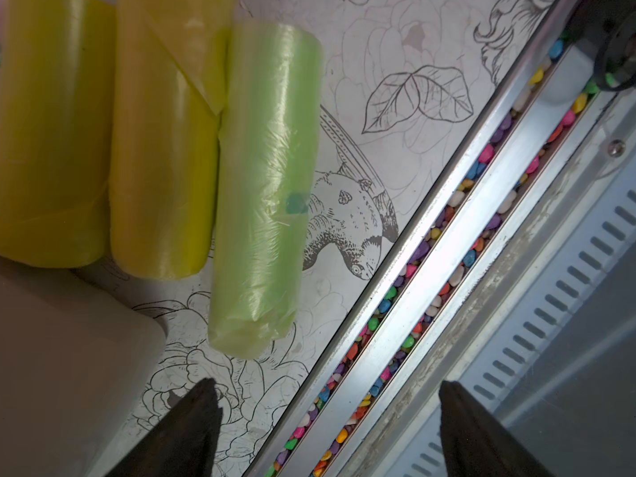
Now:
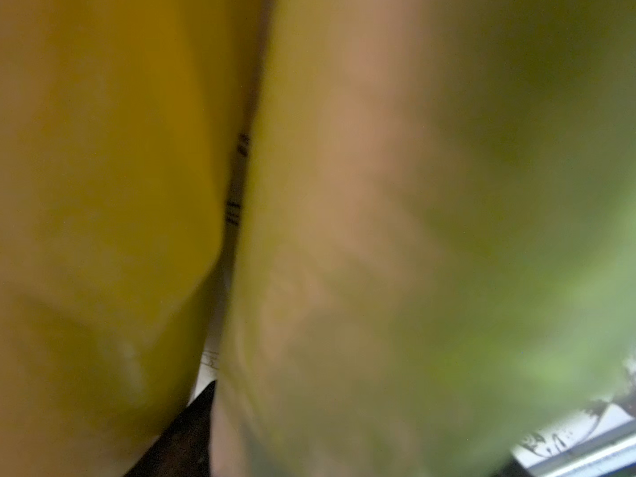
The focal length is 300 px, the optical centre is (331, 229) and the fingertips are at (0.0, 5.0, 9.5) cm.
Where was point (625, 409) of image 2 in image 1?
[388, 238]
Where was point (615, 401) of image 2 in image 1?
[384, 235]
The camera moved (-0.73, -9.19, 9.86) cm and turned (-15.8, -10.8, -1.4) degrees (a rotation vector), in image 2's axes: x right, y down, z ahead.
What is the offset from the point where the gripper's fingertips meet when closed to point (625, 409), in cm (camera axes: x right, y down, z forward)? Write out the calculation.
In image 1: (388, 238)
Lens distortion: small
With the camera's turn undone = (388, 238) rotated by (15.8, 10.8, 1.4) degrees = (453, 154)
Shift in y = 154 − 409 = -255 px
Pixels from centre = 154 − 229 = -75 px
Depth = (focal length × move down − pixels from centre × move ahead) / shift = (300 × (-9.19) − (-75) × 9.86) / (-255) = (-2757 − (-739.5)) / (-255) = -2017.5 / (-255) = 7.9 cm
Right of the camera ≈ 7.8 cm
Down from the camera ≈ 4.5 cm
From the fingertips = (right, down, depth) − fingertips = (7.8, 4.5, 7.9) − (0.0, 5.0, 9.5) = (7.8, -0.5, -1.6) cm
Between the fingers? no
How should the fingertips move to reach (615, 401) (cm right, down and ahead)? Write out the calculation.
In image 1: (384, 235)
Lens distortion: small
With the camera's turn undone = (384, 235) rotated by (15.8, 10.8, 1.4) degrees = (449, 150)
Shift in y = 150 − 401 = -251 px
Pixels from centre = 150 − 229 = -79 px
Depth = (focal length × move down − pixels from centre × move ahead) / shift = (300 × (-9.19) − (-79) × 9.86) / (-251) = (-2757 − (-778.94)) / (-251) = -1978.06 / (-251) = 7.9 cm
Right of the camera ≈ 7.5 cm
Down from the camera ≈ 4.3 cm
From the fingertips = (right, down, depth) − fingertips = (7.5, 4.3, 7.9) − (0.0, 5.0, 9.5) = (7.5, -0.7, -1.6) cm
Between the fingers? no
